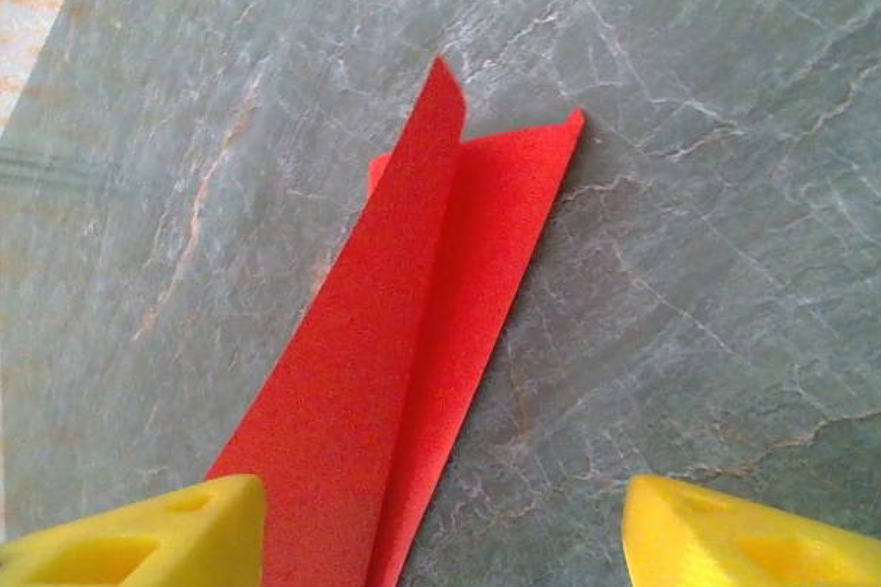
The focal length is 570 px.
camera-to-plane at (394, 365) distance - 6.2 in
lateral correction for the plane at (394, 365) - Left
